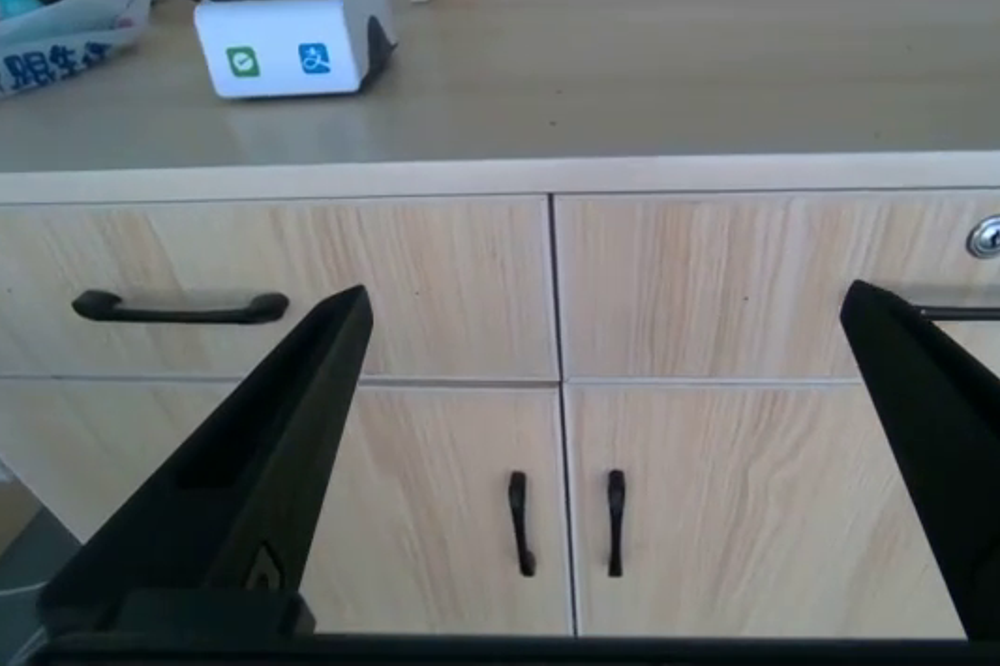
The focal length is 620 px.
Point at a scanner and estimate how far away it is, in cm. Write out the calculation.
Location: (289, 42)
Opposite edges: (201, 45), (394, 45)
Apparent size = 394 - 201 = 193 px
True size ~ 11.6 cm
Distance from the camera = focal length * true size / apparent size = 620 * 11.6 / 193 = 37.3 cm
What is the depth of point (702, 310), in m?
0.344
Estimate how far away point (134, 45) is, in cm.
47.8
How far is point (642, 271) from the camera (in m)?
0.327
